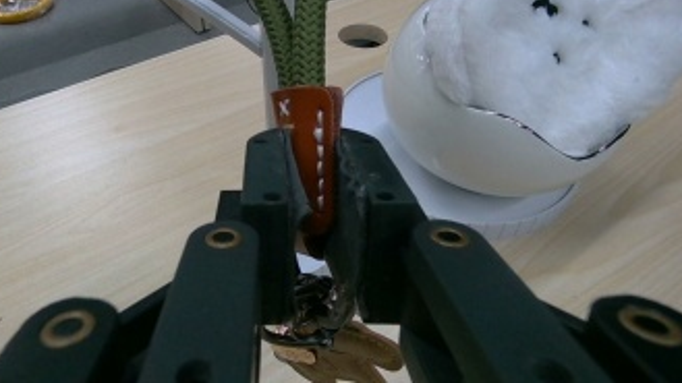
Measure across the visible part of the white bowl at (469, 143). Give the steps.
Actual size ≈ 11.8 cm
Edges: (385, 62), (576, 180)
Apparent size = √((576 − 385)² + (180 − 62)²) = 225 px
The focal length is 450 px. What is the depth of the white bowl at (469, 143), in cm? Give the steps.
Depth = focal length × actual size / apparent size = 450 × 11.8 / 225 = 23.6 cm
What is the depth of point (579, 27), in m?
0.23
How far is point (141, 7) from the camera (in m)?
2.02
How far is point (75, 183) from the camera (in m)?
0.31
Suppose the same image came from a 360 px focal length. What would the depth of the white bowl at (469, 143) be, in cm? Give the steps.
Depth = focal length × actual size / apparent size = 360 × 11.8 / 225 = 18.9 cm
